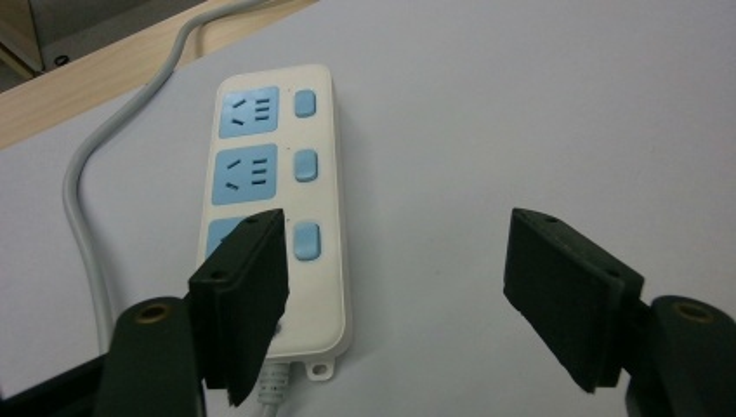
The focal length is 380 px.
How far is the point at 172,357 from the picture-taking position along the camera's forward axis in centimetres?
5.6

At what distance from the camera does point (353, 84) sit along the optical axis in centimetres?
25.9

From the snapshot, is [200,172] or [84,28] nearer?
[200,172]

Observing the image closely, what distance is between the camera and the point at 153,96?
27.2cm

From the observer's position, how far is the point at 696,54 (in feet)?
0.803

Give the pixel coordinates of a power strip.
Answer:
(276, 198)

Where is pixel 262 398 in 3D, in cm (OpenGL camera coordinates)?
(-4.4, -8.1, -15.8)

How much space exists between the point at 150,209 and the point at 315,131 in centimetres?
11.5

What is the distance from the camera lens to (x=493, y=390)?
0.169 meters

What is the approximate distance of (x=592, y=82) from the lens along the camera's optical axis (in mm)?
241

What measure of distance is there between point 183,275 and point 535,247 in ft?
0.616

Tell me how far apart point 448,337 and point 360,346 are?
4.3 centimetres

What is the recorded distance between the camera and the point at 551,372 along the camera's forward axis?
170 mm

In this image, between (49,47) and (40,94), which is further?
(49,47)

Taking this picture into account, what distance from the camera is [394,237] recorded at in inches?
8.14

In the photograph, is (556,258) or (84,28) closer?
(556,258)

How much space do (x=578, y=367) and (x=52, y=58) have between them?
70.99 inches

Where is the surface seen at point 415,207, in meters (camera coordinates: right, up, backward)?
(0.028, 0.000, -0.213)
